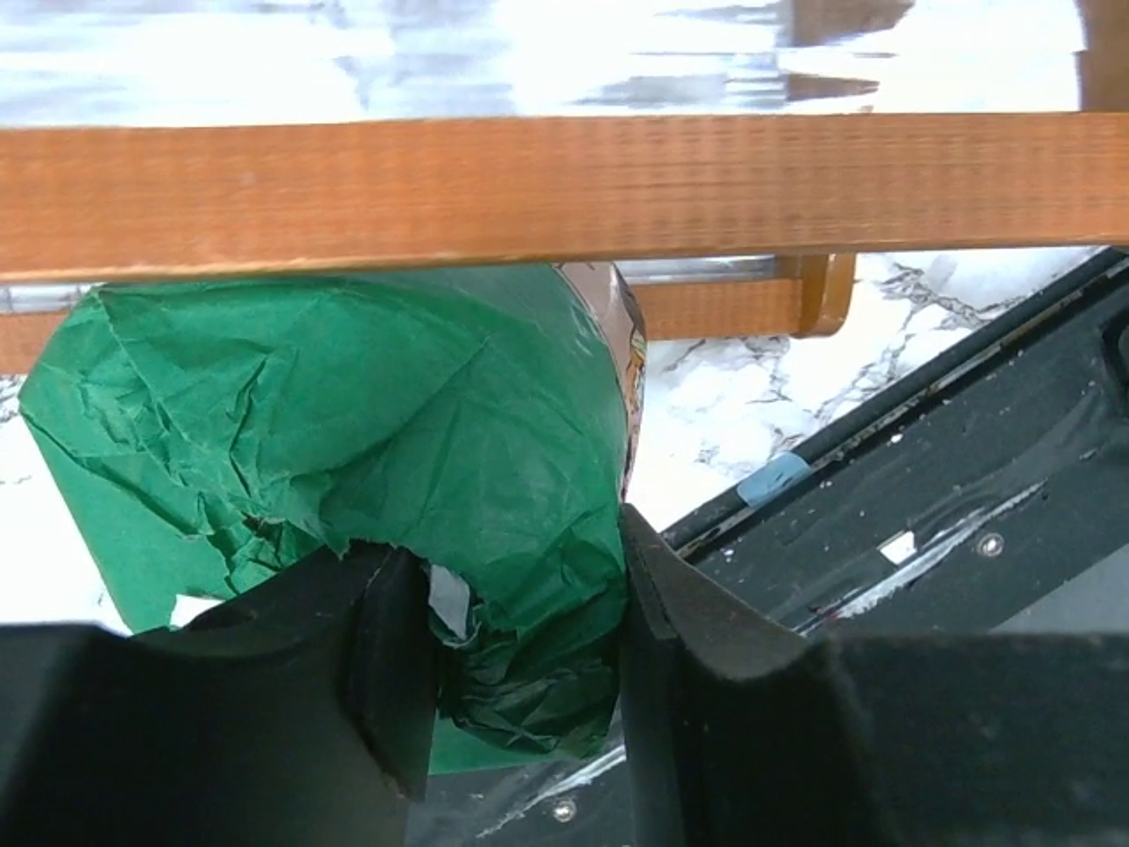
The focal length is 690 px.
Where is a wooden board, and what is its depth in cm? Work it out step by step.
Position in the image: (99, 203)
Opposite edges: (562, 119), (565, 258)
Span in pixels = sqrt((565 - 562)^2 + (258 - 119)^2) = 139 px
Physical span ≈ 1.9 cm
Depth = focal length * physical span / span in pixels = 690 * 1.9 / 139 = 9.4 cm
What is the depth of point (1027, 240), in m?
0.109
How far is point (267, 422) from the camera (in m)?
0.096
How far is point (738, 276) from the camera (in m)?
0.257
